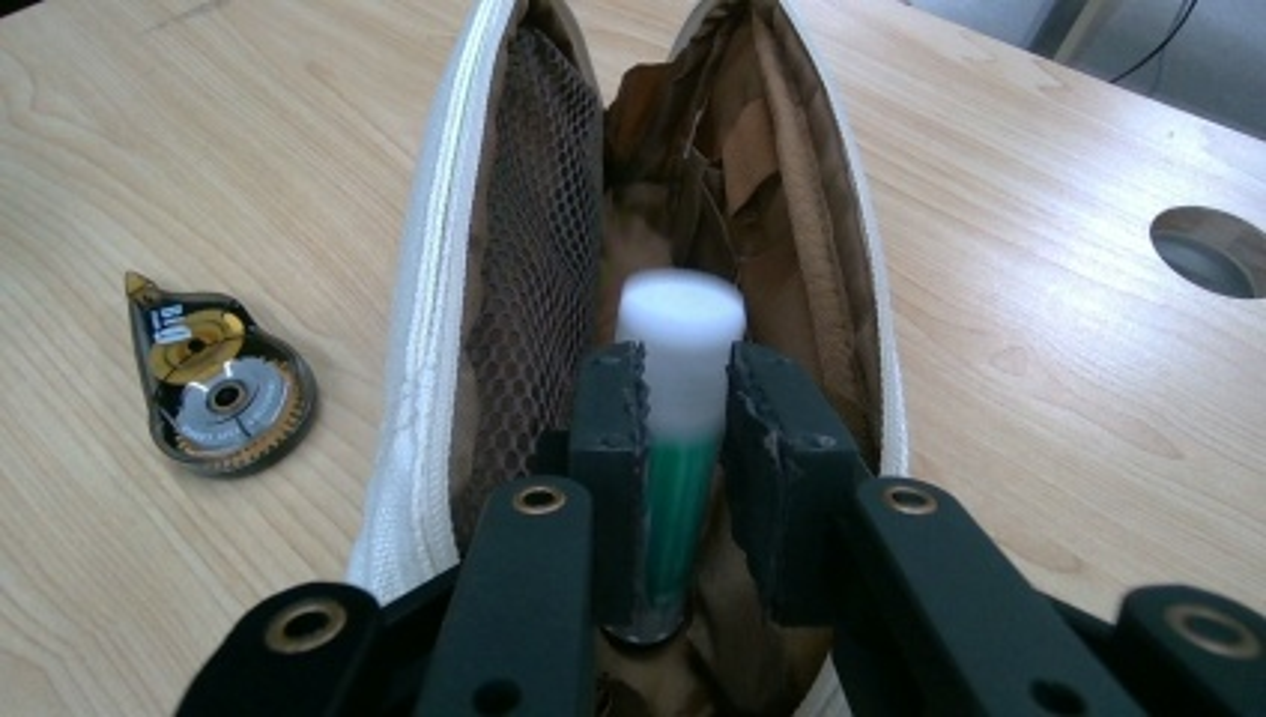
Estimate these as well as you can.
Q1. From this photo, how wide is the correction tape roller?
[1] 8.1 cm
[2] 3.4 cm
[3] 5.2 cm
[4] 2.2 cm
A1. [3]

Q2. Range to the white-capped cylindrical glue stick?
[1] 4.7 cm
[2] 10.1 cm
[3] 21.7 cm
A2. [2]

